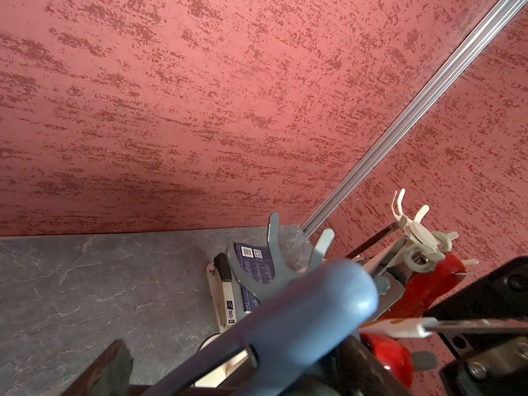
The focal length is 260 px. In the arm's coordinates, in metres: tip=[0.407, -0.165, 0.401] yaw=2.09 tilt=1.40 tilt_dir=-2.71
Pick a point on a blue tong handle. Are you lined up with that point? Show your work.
Blue tong handle: at (314, 305)
Where the gripper would land if lowered vertically: (233, 349)
Error right in the image ≈ 0.006 m
Error up in the image ≈ -0.004 m
Image right, in the arm's axes = (cos(yaw), sin(yaw)) = (cos(2.09), sin(2.09)) = (-0.496, 0.868)
Image up, in the arm's axes = (-sin(yaw), cos(yaw)) = (-0.868, -0.496)
Move = error right × image right + error up × image up = 0.006 × (-0.496, 0.868) + (-0.004) × (-0.868, -0.496) = (0.000, 0.007) m
Target = tip + move = (0.407, -0.165) + (0.000, 0.007) = (0.407, -0.158) m
Length of the move = √(0.000² + 0.007²) = 0.007 m
Lined up (within 0.02 m)? 0.007 < 0.02, so yes
